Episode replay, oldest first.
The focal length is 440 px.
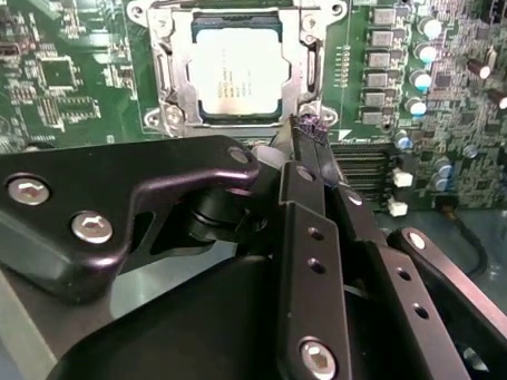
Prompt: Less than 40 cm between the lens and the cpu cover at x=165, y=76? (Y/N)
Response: Y.

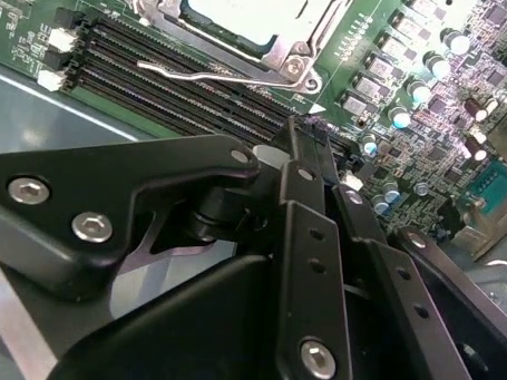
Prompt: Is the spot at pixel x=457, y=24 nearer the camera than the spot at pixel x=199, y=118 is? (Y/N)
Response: Y.

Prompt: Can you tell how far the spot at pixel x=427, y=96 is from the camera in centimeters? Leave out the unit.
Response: 19.7

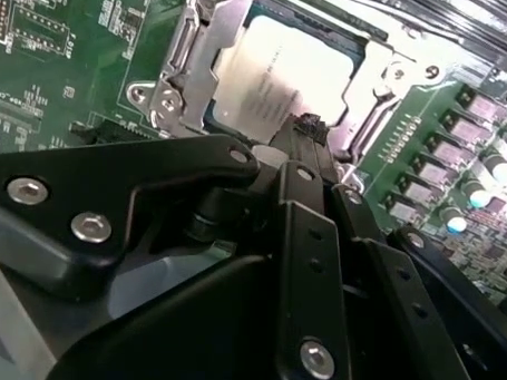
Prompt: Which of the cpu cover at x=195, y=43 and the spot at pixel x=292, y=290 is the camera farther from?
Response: cpu cover at x=195, y=43

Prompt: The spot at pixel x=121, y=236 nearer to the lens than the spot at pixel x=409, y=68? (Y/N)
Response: Y.

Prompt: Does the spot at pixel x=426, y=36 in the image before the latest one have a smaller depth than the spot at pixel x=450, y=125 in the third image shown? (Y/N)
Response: N.

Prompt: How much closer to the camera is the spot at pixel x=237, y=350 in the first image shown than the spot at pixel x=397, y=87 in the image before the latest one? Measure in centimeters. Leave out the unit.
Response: 13.3

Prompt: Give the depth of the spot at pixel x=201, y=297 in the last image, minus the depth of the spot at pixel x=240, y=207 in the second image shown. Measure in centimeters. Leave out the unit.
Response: -3.5

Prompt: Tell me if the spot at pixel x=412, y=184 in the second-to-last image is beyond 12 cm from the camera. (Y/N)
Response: Y.

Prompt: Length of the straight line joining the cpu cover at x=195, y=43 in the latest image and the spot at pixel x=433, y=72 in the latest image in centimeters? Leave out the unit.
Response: 8.6

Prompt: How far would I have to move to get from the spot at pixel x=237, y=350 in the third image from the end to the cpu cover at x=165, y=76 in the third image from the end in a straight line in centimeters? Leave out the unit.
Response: 17.3

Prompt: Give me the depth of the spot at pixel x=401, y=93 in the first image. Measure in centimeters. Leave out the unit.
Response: 22.6

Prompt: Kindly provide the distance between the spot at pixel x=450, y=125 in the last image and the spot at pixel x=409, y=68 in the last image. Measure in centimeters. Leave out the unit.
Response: 2.8

